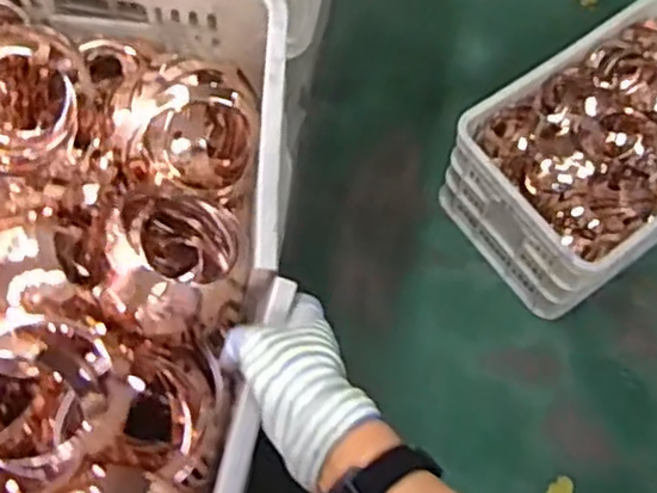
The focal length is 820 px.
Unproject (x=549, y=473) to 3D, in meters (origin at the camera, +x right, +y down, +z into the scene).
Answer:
(0.398, 0.407, 1.487)

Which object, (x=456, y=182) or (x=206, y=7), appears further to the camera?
(x=456, y=182)

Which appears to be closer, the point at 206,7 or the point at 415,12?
the point at 206,7

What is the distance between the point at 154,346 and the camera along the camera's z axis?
0.617 metres

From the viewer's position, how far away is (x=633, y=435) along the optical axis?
4.864 feet

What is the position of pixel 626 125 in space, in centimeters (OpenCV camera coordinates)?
(53.0, -21.5, 144.1)

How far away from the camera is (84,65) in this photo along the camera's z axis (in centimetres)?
71.7

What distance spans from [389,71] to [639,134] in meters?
0.599

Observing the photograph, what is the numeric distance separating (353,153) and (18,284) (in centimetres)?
114.4

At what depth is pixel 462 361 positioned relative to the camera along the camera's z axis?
155.8 cm

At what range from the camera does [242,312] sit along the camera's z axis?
2.110 ft

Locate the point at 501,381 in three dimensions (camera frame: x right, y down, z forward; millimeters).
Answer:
(327, 253, 1554)

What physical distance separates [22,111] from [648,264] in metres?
1.369

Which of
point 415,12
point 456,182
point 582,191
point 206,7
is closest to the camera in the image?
point 206,7

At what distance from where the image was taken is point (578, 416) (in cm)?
152.4

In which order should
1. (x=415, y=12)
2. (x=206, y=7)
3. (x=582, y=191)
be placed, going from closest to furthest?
1. (x=206, y=7)
2. (x=582, y=191)
3. (x=415, y=12)

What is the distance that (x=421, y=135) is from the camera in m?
1.720

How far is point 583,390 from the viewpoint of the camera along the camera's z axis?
1.551 meters

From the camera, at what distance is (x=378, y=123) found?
68.31 inches

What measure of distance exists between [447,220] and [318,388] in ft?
4.034

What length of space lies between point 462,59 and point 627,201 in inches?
24.72

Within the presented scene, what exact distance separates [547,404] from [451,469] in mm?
235
